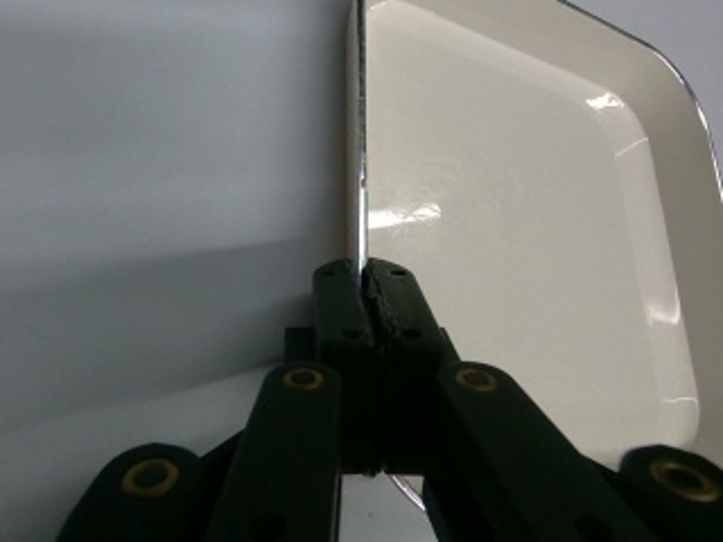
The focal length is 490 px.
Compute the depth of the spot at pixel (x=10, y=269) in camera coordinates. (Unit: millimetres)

about 95 millimetres

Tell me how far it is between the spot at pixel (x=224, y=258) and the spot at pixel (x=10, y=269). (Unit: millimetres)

about 47 millimetres

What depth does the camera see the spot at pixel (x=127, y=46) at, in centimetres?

about 11.5 centimetres

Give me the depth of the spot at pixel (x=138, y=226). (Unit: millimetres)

about 111 millimetres

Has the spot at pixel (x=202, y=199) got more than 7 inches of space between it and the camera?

no

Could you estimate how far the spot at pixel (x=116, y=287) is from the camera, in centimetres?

about 10.7 centimetres

